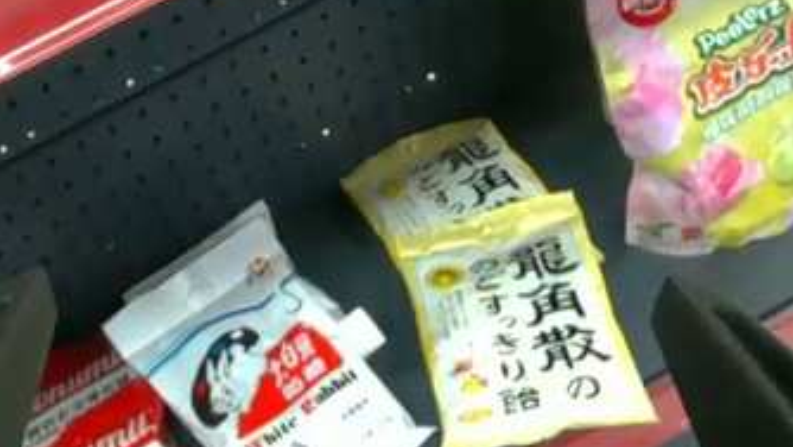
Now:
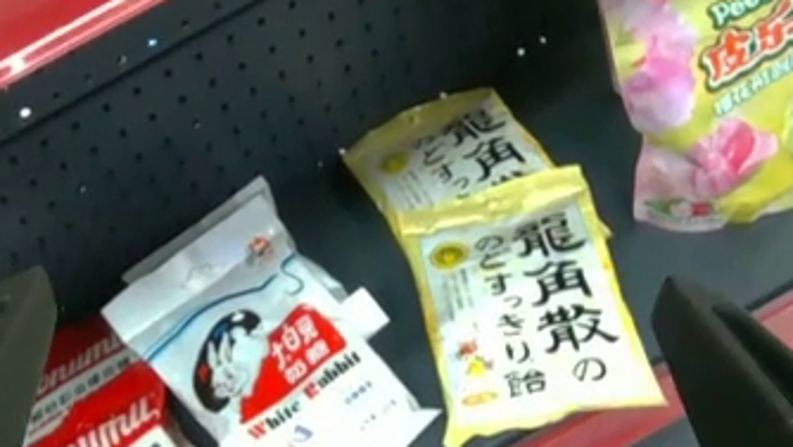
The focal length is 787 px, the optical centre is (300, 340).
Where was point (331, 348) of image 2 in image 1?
[328, 365]
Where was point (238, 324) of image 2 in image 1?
[237, 341]
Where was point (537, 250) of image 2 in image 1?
[531, 273]
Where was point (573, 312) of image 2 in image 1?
[566, 332]
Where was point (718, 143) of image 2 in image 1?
[706, 169]
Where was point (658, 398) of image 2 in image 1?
[651, 416]
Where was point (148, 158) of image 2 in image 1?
[151, 179]
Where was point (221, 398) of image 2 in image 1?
[219, 413]
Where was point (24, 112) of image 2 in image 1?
[32, 133]
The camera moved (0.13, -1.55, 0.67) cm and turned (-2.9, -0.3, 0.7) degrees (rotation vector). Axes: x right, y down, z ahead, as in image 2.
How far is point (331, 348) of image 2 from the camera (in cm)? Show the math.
Match in image 1: (328, 365)
Lens distortion: small
Corrected for the turn = (328, 365) rotated by (2.9, 0.3, -0.7) degrees = (332, 325)
Disparity in y = 325 - 348 = -23 px
Pixels from centre = 325 - 340 = -15 px
Depth = (focal length * move down - pixels from centre * move ahead) / disparity = (787 * (-1.55) - (-15) * 0.67) / (-23) = (-1219.85 - (-10.05)) / (-23) = -1209.8 / (-23) = 52.6 cm
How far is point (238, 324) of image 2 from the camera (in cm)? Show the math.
Match in image 1: (237, 341)
Lens distortion: small
Corrected for the turn = (237, 341) rotated by (2.9, 0.3, -0.7) degrees = (241, 302)
Disparity in y = 302 - 324 = -22 px
Pixels from centre = 302 - 340 = -38 px
Depth = (focal length * move down - pixels from centre * move ahead) / disparity = (787 * (-1.55) - (-38) * 0.67) / (-22) = (-1219.85 - (-25.46)) / (-22) = -1194.39 / (-22) = 54.3 cm
